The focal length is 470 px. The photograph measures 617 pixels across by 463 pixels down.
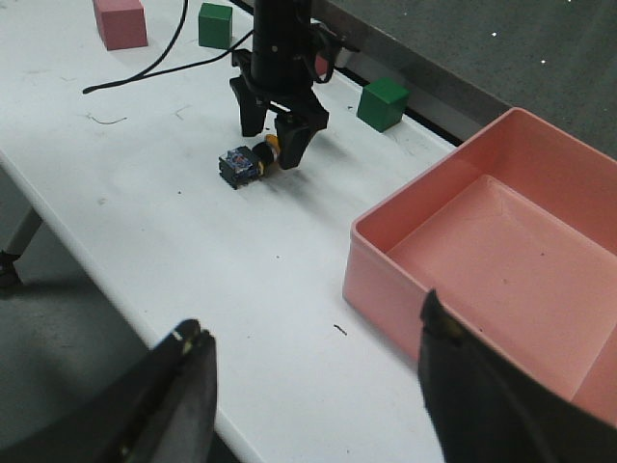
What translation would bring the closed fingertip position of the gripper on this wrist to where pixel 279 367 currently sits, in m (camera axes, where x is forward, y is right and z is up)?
(0.299, -0.026, -0.097)

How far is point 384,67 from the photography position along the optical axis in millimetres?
696

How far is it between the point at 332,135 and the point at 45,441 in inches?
23.84

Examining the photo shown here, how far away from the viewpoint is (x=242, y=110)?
548mm

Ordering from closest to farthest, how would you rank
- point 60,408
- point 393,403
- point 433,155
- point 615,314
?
point 393,403 → point 615,314 → point 433,155 → point 60,408

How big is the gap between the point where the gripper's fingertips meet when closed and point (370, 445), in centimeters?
30.9

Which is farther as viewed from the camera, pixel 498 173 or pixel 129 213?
pixel 498 173

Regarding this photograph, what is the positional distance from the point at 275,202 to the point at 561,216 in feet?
1.149

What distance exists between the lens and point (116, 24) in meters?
0.684

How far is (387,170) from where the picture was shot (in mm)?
617

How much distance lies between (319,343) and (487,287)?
0.639ft

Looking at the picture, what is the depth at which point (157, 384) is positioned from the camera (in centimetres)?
8.3

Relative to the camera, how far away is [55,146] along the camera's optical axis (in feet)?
1.823

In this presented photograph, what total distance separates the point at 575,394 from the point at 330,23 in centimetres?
58.1

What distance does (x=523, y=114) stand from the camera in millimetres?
562

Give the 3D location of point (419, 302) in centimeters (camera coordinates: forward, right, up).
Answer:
(38.1, 9.1, -6.6)

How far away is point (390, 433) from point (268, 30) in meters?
0.370

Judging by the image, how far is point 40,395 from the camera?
3.486ft

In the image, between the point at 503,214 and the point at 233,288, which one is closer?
the point at 233,288

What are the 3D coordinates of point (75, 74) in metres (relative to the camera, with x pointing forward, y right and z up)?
(0.653, -0.314, 0.198)

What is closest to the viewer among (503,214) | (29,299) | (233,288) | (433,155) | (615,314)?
(233,288)

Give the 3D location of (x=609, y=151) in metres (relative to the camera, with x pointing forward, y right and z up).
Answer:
(0.549, 0.348, 0.078)

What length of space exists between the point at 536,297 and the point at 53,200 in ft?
1.699

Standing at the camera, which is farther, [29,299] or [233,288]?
[29,299]

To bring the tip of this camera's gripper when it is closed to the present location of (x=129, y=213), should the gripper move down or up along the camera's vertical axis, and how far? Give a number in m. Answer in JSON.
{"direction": "up", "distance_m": 0.039}

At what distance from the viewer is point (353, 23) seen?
695 mm

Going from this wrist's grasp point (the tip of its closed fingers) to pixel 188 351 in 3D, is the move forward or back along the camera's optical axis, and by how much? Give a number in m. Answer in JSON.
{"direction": "back", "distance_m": 0.021}
